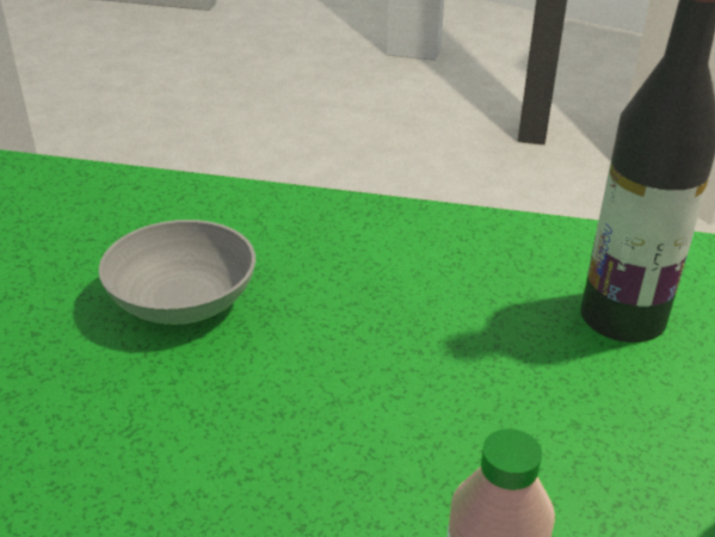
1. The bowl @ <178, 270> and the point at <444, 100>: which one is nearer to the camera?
bowl @ <178, 270>
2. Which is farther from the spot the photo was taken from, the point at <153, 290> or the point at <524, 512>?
point at <153, 290>
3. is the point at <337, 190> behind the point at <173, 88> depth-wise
no
